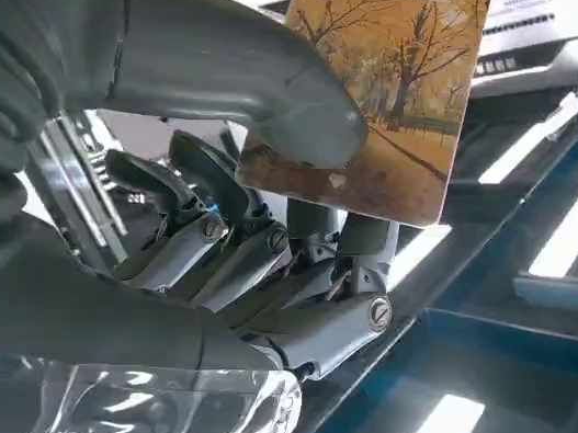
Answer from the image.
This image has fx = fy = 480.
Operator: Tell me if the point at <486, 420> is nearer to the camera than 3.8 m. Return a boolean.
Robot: true
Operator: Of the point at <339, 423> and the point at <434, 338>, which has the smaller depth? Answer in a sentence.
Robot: When the point at <339, 423> and the point at <434, 338> are compared by distance to the camera, the closer is the point at <339, 423>.
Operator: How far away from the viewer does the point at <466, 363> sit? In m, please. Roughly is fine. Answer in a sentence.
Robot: Relative to the camera, the point at <466, 363> sits at a depth of 2.3 m.
